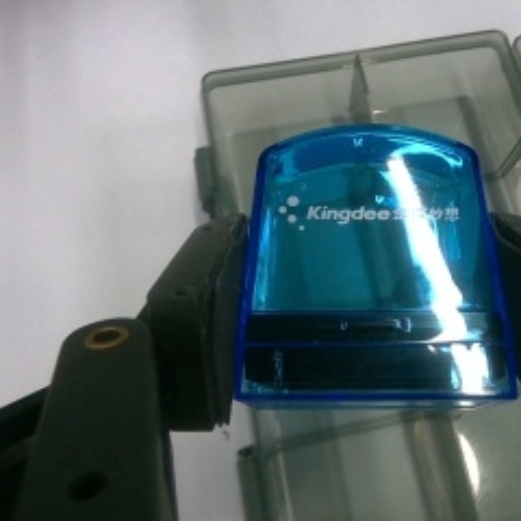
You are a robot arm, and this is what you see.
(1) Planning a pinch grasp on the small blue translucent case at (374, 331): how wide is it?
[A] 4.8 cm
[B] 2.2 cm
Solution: [A]
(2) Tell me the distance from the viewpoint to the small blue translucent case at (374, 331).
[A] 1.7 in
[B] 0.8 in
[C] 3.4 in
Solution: [C]
